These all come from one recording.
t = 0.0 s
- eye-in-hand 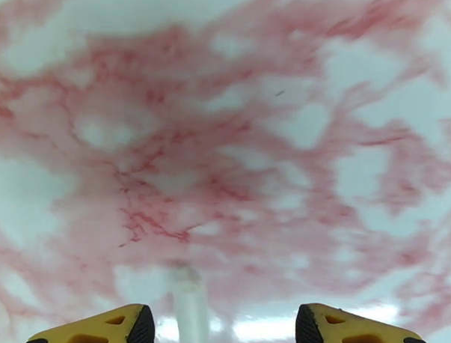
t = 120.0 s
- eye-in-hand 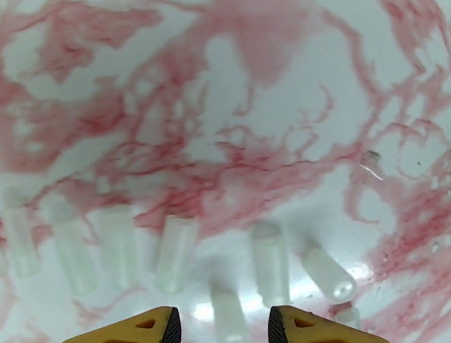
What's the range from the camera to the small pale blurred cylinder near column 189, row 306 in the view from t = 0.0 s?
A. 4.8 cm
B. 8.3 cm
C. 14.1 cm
C.
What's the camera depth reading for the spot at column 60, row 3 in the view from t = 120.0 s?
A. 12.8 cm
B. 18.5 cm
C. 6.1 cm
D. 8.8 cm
A.
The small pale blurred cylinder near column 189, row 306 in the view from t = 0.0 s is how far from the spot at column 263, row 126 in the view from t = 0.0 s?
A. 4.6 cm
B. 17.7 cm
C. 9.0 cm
C.
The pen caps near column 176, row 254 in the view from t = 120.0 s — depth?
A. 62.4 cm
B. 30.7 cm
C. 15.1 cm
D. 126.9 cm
C.
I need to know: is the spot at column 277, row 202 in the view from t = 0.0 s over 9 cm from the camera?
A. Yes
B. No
A.
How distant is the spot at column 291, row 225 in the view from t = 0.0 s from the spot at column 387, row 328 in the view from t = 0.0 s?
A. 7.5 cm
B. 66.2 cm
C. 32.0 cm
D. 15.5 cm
A.
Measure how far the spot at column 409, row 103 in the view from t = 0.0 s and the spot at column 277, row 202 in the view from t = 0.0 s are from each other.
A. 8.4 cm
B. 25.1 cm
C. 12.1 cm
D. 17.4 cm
A.
